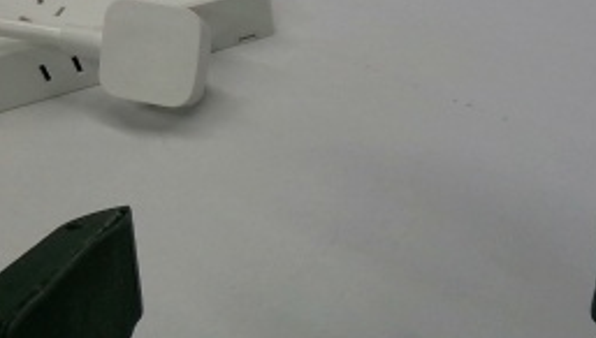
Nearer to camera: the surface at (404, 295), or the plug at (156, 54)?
The surface at (404, 295).

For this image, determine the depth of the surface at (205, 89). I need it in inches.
8.4 in.

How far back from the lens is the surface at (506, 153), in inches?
7.0 in.

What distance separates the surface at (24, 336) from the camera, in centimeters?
6.1 cm.

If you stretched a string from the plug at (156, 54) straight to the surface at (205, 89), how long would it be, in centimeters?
3.1 cm.

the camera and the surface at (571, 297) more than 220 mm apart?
Nope.

